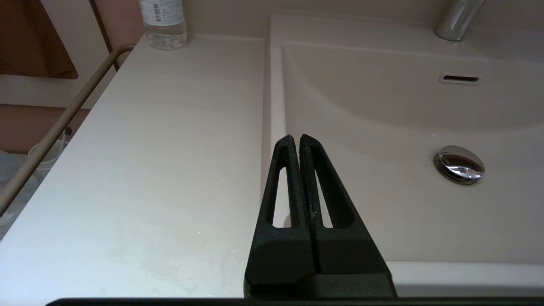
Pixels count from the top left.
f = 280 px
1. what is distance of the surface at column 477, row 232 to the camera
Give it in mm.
Looks like 351 millimeters.
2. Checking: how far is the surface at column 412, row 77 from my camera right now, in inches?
It's 17.1 inches away.
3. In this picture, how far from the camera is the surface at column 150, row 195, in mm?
Roughly 275 millimeters.
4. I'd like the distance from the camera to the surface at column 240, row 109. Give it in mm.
The depth is 380 millimeters.
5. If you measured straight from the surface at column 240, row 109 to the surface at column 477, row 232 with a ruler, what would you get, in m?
~0.351 meters
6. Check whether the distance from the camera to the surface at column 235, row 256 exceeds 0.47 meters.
Nope.
